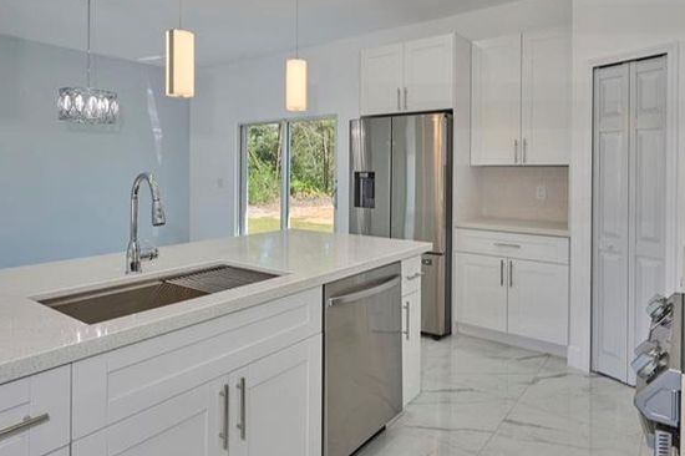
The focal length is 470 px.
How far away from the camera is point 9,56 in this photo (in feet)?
15.5

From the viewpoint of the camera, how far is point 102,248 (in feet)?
19.2

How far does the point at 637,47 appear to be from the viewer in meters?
2.69

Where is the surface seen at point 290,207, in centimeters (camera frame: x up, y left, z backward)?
(28, 64, -585)

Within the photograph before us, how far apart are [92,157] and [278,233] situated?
371cm

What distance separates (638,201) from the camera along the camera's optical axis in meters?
2.82

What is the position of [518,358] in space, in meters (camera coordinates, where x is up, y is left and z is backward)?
(-0.90, -1.25, -3.46)

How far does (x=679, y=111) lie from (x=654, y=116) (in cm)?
15

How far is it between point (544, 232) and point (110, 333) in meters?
2.95

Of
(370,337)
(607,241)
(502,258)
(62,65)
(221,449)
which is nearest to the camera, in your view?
(221,449)

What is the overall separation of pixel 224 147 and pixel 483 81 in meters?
3.65

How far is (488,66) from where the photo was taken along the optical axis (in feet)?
12.3

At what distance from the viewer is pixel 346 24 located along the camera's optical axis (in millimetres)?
4460

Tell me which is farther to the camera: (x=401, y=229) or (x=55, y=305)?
(x=401, y=229)

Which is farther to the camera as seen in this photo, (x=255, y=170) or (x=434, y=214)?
(x=255, y=170)

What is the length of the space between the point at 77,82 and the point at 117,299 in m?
4.67

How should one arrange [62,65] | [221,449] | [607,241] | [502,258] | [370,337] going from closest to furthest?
[221,449] → [370,337] → [607,241] → [502,258] → [62,65]

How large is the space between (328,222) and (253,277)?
11.6 ft

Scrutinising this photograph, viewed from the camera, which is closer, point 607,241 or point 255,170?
point 607,241

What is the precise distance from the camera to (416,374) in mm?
2738

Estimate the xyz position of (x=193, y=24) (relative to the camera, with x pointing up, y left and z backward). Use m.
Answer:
(2.00, 1.45, -4.43)

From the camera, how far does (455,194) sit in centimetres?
374

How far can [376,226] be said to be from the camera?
13.4 ft
